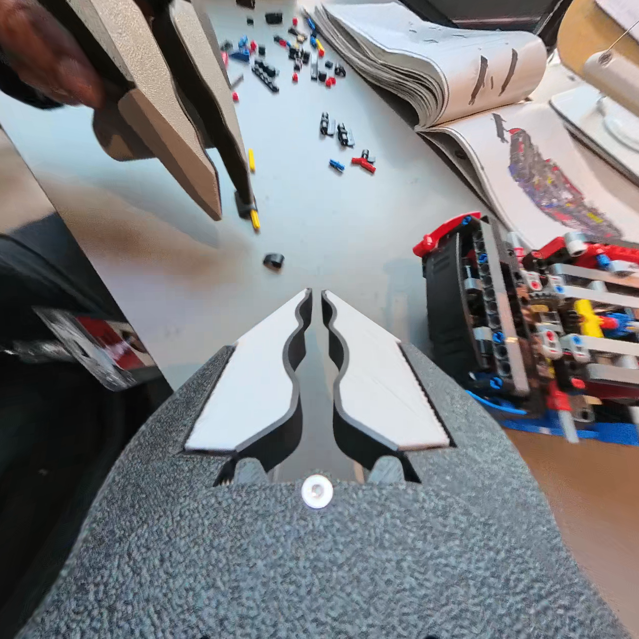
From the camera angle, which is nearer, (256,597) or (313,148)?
(256,597)

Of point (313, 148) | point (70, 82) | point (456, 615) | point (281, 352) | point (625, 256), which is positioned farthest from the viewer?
point (313, 148)

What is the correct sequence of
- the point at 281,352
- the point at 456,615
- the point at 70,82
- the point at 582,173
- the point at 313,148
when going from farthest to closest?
the point at 582,173 > the point at 313,148 > the point at 70,82 > the point at 281,352 > the point at 456,615

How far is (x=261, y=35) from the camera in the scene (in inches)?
12.61

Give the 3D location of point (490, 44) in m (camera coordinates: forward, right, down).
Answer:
(0.299, 0.190, -0.307)

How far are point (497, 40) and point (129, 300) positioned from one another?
0.465 metres

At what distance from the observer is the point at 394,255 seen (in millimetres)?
230

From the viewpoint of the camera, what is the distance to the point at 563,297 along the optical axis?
15.8cm

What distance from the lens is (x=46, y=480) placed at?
0.123 meters

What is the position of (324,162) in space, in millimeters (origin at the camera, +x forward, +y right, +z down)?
(258, 5, -151)

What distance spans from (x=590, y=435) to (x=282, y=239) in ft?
0.737

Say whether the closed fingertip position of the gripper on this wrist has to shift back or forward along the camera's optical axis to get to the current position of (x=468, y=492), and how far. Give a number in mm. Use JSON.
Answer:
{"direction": "back", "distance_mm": 97}

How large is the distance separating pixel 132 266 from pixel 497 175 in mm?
347

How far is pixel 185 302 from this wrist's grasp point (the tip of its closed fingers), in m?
0.092

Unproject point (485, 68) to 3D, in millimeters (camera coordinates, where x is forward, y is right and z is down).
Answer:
(286, 177, -267)

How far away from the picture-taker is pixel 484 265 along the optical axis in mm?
151

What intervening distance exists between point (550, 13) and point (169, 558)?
66.3cm

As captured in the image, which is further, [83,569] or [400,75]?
[400,75]

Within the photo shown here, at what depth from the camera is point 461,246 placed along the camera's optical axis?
0.168 meters

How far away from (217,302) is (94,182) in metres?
0.134

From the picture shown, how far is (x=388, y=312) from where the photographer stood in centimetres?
20.6

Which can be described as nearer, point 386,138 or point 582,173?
point 386,138

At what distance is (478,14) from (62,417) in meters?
0.719

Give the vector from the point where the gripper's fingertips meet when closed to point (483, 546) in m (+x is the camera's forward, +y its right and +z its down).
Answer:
(-0.108, 0.028, 0.052)

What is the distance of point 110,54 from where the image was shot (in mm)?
107

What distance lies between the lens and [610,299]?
16.3 cm

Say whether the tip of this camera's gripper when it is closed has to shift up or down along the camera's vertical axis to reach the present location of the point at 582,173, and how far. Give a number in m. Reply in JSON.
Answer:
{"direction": "up", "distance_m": 0.167}
